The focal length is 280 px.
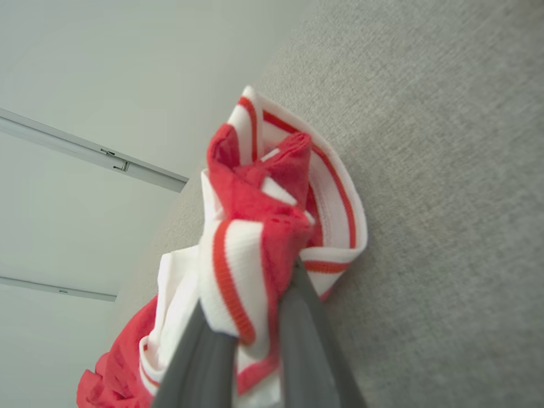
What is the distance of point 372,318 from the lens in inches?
3.83

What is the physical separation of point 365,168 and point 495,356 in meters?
0.07

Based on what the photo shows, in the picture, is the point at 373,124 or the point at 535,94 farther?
the point at 373,124

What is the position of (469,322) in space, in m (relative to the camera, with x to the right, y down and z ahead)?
(0.053, 0.032, 0.077)

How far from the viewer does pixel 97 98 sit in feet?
1.88

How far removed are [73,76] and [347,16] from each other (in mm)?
591

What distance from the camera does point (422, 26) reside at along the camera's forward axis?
0.12 metres

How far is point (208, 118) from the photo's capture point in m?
0.65

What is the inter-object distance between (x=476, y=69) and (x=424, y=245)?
61 millimetres

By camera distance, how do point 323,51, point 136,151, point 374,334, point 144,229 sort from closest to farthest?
1. point 374,334
2. point 323,51
3. point 136,151
4. point 144,229

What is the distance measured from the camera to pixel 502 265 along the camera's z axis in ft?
0.25

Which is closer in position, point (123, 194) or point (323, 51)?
point (323, 51)

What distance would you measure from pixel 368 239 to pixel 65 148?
0.79 m

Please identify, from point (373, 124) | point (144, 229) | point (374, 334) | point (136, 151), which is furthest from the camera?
point (144, 229)

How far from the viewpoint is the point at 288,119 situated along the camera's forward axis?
0.11 meters

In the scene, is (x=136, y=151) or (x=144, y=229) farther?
(x=144, y=229)

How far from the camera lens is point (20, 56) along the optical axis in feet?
1.56

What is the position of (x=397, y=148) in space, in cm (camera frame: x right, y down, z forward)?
(4.8, -2.1, 11.0)

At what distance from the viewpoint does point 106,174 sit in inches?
29.11

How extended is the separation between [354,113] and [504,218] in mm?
77

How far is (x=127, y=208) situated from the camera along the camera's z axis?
0.86 meters

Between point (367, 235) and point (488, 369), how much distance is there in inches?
1.99

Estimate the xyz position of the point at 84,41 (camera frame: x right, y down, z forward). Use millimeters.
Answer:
(-347, -302, 478)
